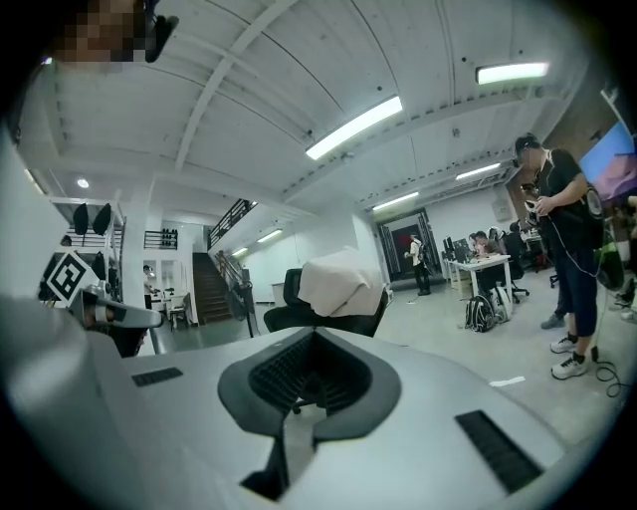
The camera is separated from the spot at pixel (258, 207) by 13 feet.
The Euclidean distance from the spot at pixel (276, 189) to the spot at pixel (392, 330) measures 11 feet.
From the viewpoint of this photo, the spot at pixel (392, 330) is 7 feet away.
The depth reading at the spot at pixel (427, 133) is 6 feet.
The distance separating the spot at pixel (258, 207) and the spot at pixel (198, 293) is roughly 9 feet.
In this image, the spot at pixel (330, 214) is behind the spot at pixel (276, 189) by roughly 3 feet.
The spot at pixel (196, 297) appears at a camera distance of 10 feet.
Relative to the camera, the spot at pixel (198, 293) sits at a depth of 10 feet.
